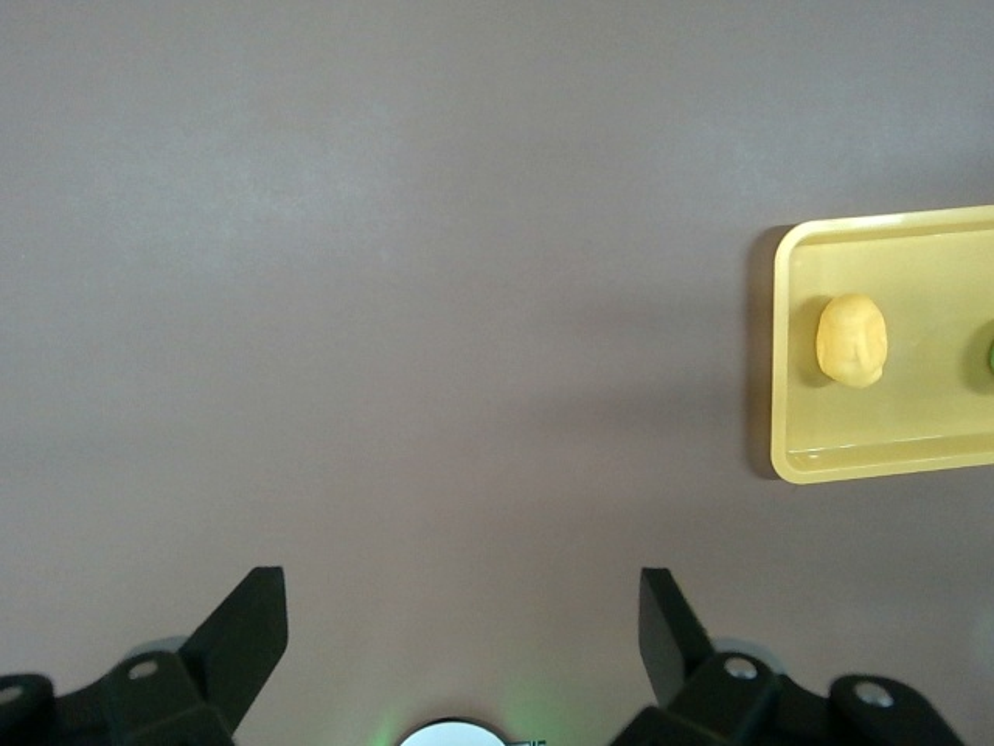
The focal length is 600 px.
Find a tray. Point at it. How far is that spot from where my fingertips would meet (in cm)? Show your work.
Where the fingertips would meet: pixel (463, 607), depth ~ 16.4 cm
Tray: pixel (923, 264), depth ~ 59.3 cm
Ahead = object depth - fingertip depth = 59.3 - 16.4 = 42.9 cm
Right of the fingertips ~ 42.9 cm
Down from the fingertips ~ -17.6 cm
Distance = sqrt(ahead**2 + right**2 + down**2) = sqrt(42.9**2 + 42.9**2 + (-17.6)**2) = 63.2 cm
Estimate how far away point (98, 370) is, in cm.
58.5
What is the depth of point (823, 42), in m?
0.544
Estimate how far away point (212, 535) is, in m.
0.626
